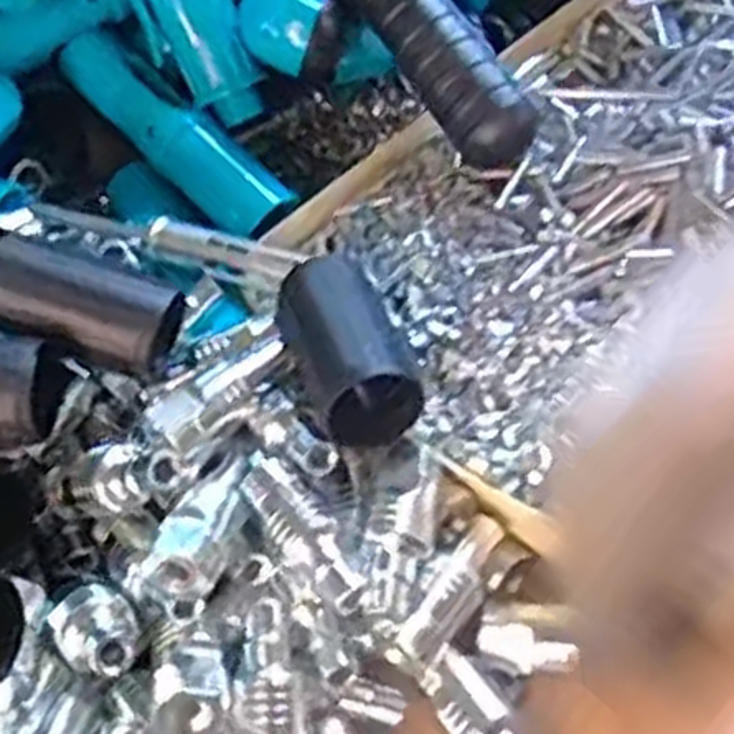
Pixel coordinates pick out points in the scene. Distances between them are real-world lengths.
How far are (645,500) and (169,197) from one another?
1.003 feet

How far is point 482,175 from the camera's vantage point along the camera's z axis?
1.458 feet

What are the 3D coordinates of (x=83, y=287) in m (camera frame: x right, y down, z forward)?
(-0.092, -0.027, 0.373)

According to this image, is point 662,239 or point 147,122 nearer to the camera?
point 662,239

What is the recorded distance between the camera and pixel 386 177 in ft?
1.503

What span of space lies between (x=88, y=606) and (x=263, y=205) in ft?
0.558

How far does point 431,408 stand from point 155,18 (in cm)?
20.4

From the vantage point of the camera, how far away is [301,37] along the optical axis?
0.441 metres

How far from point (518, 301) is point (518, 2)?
181mm

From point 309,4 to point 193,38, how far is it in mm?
52

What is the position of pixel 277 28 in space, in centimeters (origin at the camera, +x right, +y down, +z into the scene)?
(-3.6, -13.6, 44.1)

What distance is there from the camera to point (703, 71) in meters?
0.484

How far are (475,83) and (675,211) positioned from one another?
0.098 m

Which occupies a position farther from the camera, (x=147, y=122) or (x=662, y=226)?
(x=147, y=122)

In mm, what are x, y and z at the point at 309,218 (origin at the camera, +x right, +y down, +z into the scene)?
(-24, -62, 466)

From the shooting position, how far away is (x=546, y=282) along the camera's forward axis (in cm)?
39.3

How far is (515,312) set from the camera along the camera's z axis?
15.28 inches

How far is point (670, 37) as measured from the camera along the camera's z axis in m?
0.504

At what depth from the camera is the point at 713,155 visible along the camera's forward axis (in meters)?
0.393

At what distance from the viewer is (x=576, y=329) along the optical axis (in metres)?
0.378
